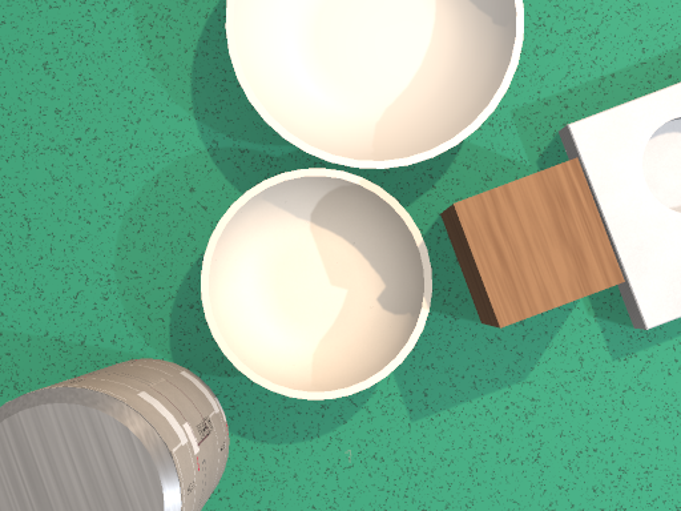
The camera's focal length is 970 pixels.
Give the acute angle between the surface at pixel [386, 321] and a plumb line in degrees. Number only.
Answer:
49
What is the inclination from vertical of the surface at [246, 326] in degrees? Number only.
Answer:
45
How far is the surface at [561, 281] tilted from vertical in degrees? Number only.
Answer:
90
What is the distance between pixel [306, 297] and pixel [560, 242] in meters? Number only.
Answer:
0.10
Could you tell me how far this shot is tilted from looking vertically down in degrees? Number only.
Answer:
2
